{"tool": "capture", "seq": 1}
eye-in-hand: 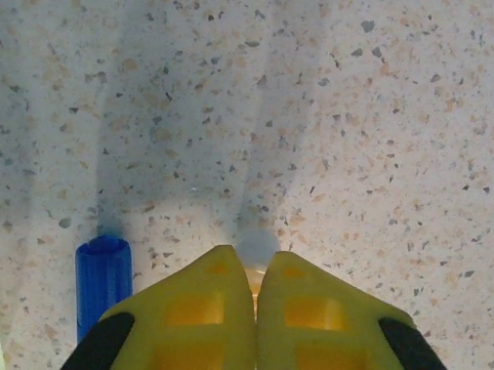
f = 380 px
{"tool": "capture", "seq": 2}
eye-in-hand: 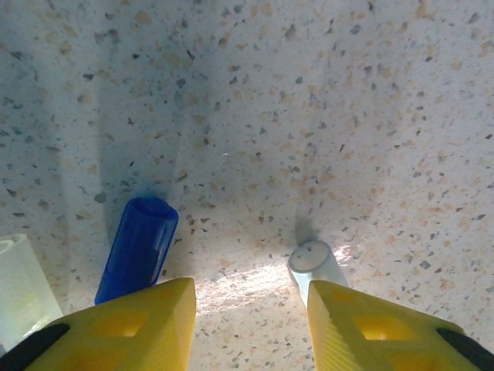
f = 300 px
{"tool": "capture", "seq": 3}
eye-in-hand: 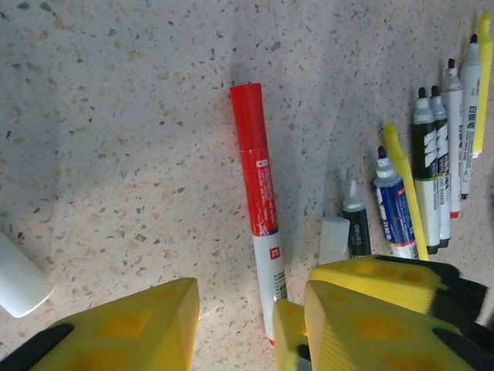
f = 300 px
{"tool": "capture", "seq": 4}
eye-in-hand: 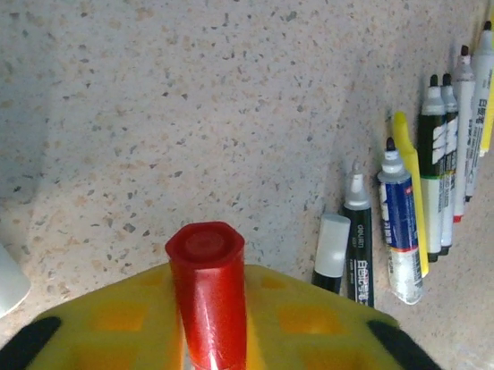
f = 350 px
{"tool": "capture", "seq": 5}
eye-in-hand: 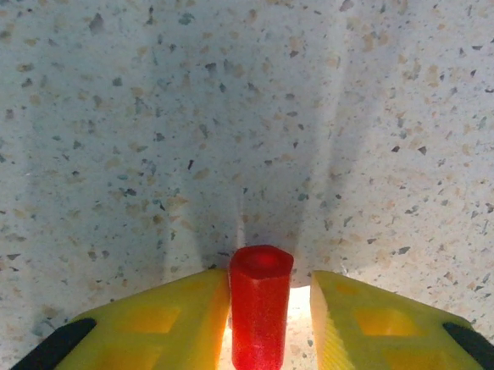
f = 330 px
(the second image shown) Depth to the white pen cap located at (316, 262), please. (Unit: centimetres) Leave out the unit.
10.5
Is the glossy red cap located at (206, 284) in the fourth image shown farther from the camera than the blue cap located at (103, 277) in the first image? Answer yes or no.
No
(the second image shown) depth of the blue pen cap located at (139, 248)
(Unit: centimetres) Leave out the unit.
8.4
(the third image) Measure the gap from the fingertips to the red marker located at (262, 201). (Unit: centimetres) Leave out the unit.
6.5
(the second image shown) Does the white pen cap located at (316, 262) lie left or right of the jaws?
right
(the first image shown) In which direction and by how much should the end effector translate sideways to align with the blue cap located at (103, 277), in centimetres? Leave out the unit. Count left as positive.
+4.1
